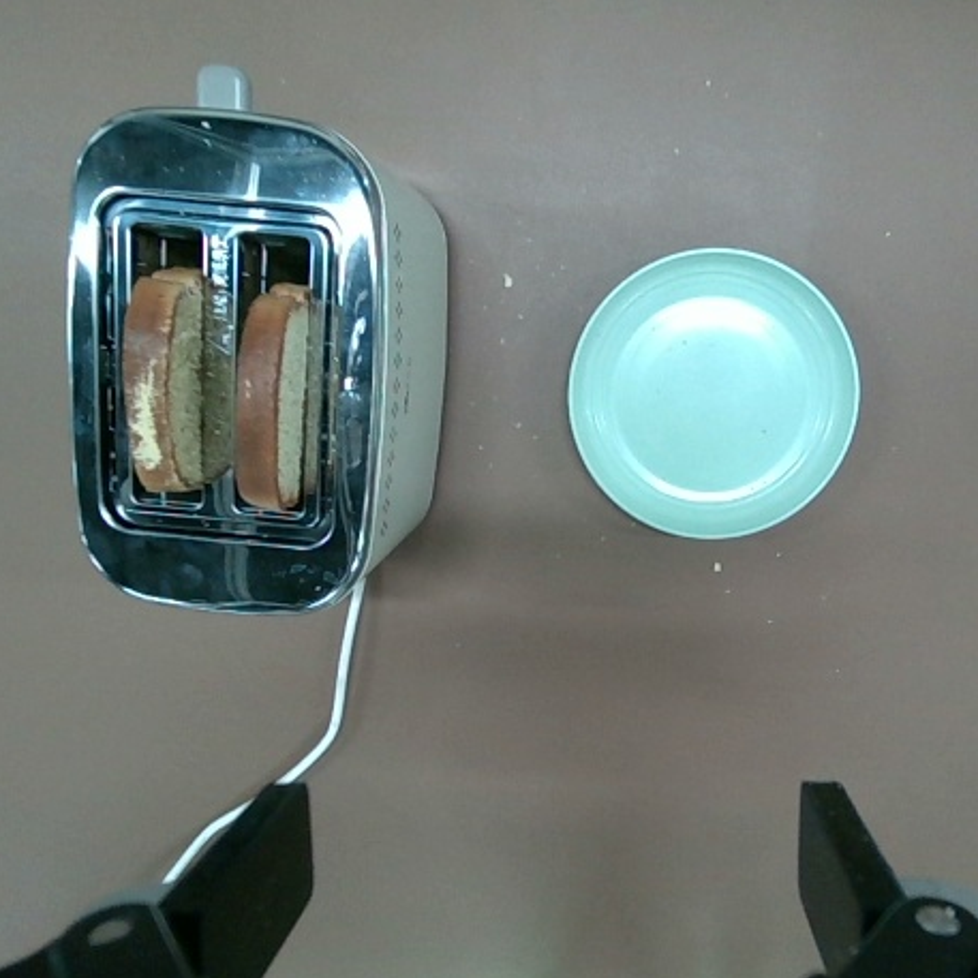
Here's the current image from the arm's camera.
If the slice at [272, 358] were nudged toward the picture's centre line, which way would it travel, right or left? Answer: Right.
If the left and right halves of the photo were swapped, would the slice at [272, 358] end up in the left half? Answer: No.
